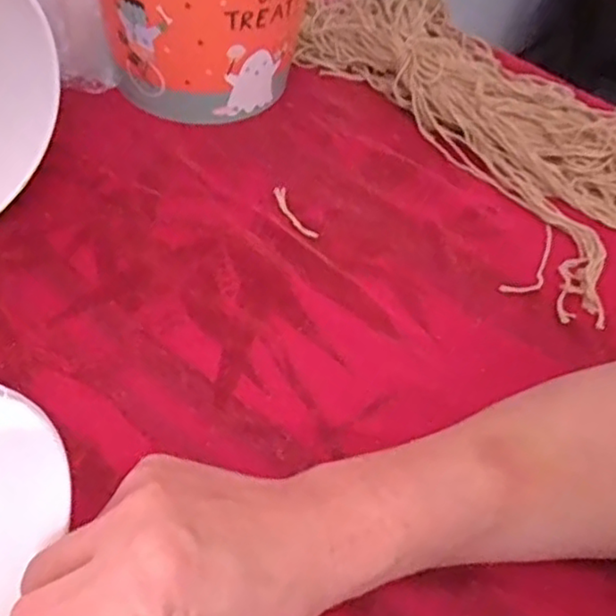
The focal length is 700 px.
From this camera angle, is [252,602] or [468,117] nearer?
[252,602]

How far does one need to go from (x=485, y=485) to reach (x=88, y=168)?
0.303 metres

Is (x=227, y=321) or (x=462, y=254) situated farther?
(x=462, y=254)

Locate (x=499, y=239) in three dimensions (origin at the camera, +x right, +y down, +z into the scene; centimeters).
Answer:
(11.9, -4.3, 44.0)

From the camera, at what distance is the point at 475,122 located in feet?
1.571

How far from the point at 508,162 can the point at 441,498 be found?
276 millimetres

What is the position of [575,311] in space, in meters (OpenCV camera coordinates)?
(0.153, 0.002, 0.410)

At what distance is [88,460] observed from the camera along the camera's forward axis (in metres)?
0.316

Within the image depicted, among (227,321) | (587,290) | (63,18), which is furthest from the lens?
(63,18)

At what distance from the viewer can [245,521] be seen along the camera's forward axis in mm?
254

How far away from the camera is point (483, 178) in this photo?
0.475 meters

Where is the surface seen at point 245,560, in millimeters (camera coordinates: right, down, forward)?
(-22, 87, 242)

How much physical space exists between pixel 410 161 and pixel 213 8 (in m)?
0.165

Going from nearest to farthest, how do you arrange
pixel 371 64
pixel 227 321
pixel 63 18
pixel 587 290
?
pixel 227 321
pixel 587 290
pixel 63 18
pixel 371 64

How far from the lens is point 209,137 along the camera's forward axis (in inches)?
18.60

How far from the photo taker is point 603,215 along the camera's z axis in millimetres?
464

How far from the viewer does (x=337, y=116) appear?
50.0 cm

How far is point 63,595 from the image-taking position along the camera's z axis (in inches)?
8.73

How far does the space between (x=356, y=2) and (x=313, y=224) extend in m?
0.241

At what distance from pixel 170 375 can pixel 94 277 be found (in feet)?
0.257

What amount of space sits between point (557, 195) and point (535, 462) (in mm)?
239

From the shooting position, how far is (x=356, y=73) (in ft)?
1.735

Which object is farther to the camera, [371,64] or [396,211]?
[371,64]
